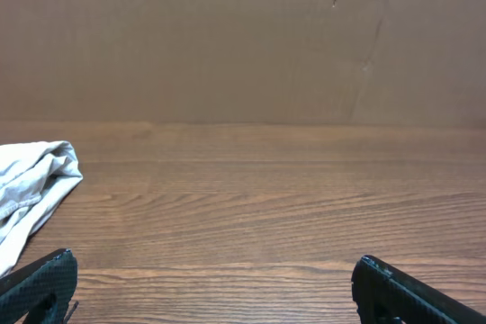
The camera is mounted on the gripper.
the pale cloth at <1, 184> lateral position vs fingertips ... 23 centimeters to the left
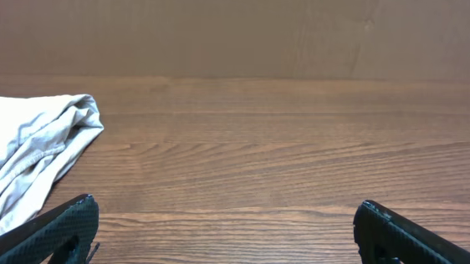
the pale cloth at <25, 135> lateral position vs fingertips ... 23 centimeters to the left
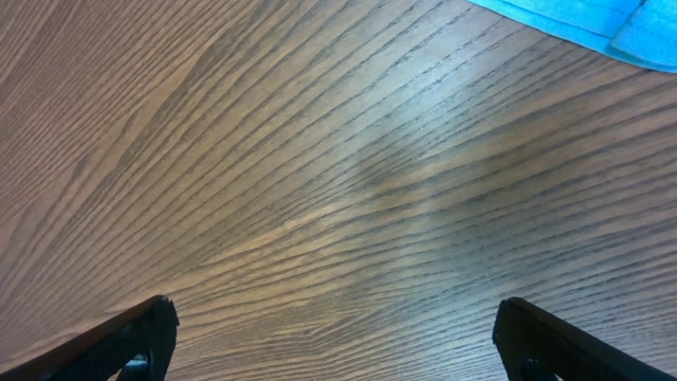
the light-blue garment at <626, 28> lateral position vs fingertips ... 11 centimeters to the right
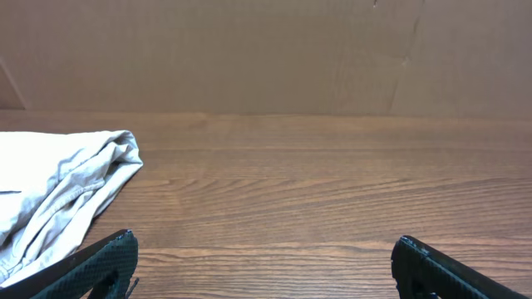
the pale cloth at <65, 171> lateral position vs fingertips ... 23 centimeters to the left
